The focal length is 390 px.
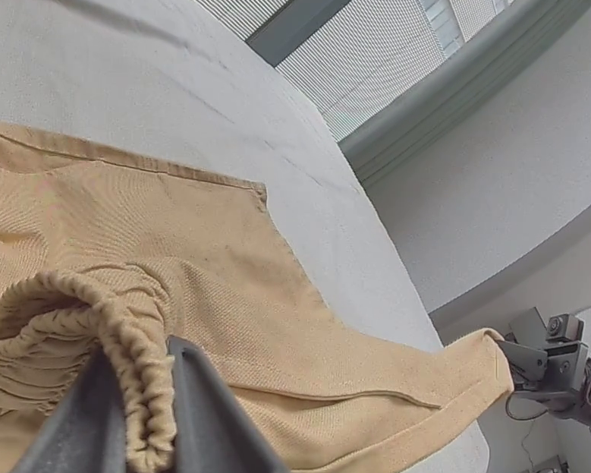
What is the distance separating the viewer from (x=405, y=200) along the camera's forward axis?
2.194 meters

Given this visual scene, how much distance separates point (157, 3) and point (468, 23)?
65.01 inches

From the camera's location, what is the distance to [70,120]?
289mm

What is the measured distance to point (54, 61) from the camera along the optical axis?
0.300 metres

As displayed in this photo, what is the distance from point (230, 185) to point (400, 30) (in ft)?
4.942

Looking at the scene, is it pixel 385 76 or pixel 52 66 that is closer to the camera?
pixel 52 66

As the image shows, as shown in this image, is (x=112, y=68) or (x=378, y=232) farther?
(x=378, y=232)

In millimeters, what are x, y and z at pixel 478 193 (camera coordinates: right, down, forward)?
(939, -181, 2060)

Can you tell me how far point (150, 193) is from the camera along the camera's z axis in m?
0.335

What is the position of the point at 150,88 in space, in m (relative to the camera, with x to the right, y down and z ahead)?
(-0.176, -0.186, 0.448)

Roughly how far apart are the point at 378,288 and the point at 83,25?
753 millimetres

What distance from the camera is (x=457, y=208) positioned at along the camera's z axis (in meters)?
2.092

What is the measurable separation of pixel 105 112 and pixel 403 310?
82.7cm

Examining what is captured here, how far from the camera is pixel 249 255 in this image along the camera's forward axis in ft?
1.358

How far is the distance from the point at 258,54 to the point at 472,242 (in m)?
1.399

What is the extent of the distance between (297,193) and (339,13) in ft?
3.397

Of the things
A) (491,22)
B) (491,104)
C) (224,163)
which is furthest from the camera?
(491,104)

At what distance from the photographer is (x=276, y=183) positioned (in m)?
0.676

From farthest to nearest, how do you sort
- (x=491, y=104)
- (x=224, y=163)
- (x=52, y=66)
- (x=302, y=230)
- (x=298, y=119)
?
(x=491, y=104), (x=298, y=119), (x=302, y=230), (x=224, y=163), (x=52, y=66)

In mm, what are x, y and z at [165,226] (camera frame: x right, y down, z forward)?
(-107, -6, 320)

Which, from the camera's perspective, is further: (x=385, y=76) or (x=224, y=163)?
(x=385, y=76)

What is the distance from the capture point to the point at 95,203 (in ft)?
0.849

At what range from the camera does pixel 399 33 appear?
164.2cm
